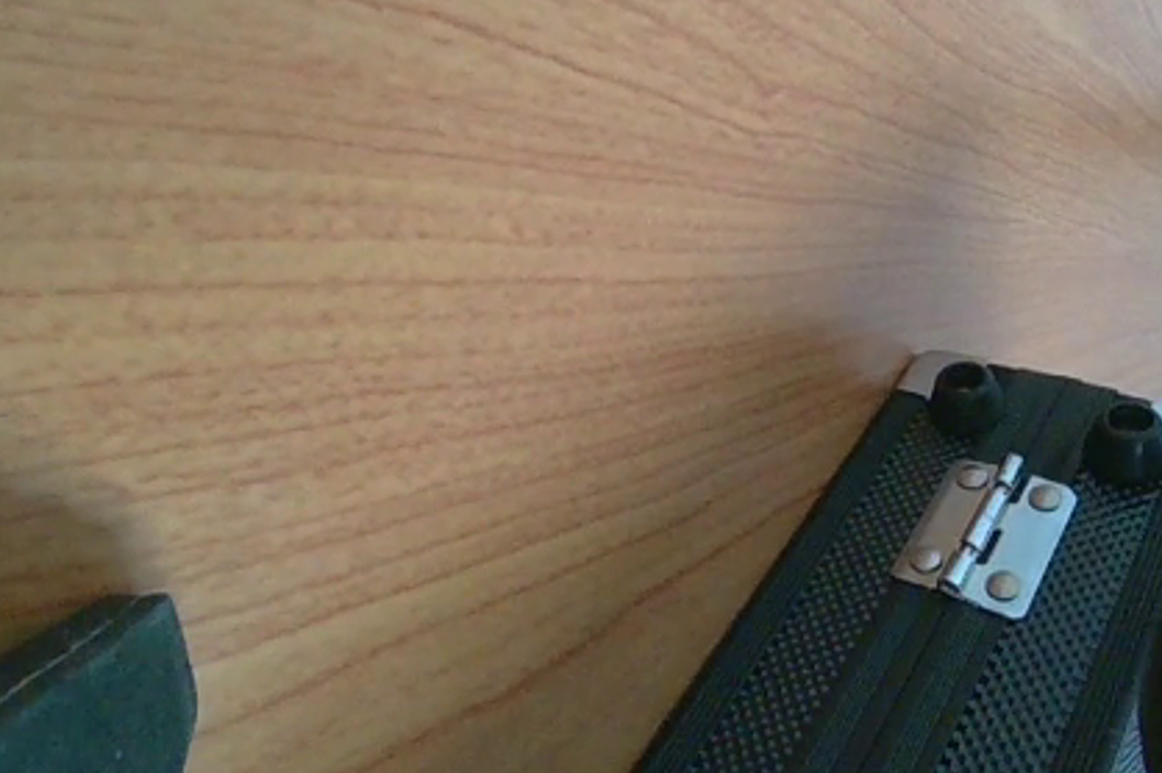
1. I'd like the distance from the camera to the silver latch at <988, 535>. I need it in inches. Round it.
7 in
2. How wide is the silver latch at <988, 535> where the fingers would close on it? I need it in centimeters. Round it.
2 cm
